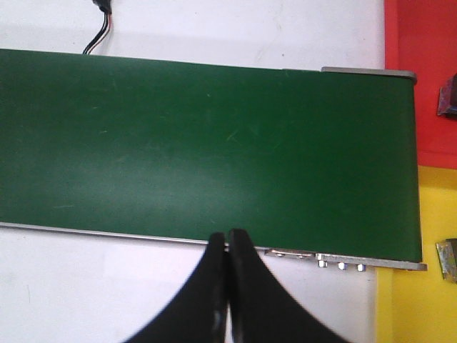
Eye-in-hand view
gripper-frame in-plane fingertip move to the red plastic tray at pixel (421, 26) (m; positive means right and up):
0.206, 0.075
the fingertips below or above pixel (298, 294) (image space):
above
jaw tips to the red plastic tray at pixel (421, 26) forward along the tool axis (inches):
12.4
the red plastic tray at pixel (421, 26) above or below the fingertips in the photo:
above
